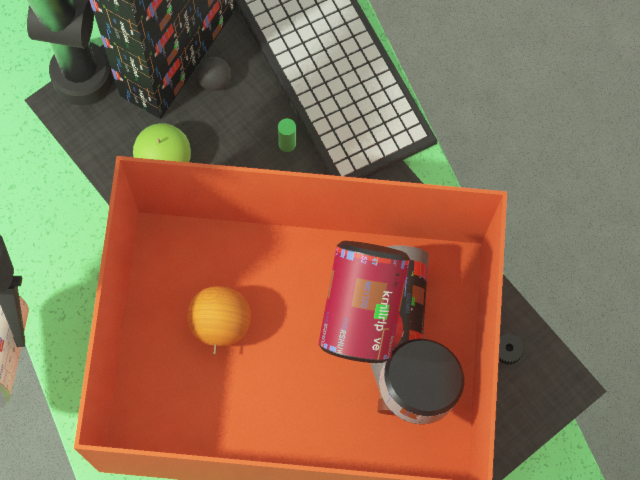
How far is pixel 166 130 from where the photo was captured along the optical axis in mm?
1491

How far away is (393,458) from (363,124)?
1.261 feet

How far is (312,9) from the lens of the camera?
1.583m

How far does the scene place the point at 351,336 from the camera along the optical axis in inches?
51.11

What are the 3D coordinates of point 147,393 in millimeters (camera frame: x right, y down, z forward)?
(-189, 168, 1455)

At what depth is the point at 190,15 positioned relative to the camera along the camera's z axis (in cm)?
145.8

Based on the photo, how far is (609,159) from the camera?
98.48 inches

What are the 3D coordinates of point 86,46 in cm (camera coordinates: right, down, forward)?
(-25.1, -20.8, 143.3)

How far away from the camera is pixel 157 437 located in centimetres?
144.1

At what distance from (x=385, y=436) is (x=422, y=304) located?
149mm

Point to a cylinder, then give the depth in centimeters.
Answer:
(287, 135), 149.7 centimeters

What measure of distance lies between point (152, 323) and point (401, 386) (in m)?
0.299

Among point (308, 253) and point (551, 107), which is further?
point (551, 107)

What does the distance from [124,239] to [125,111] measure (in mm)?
196

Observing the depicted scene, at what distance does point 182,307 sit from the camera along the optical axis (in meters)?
1.485

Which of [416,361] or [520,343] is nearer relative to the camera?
[416,361]

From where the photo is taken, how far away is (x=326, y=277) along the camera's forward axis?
149.8 cm

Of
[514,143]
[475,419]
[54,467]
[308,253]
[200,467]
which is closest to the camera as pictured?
[200,467]
